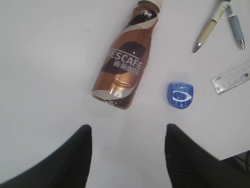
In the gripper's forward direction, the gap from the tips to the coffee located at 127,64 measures 13.6 centimeters.
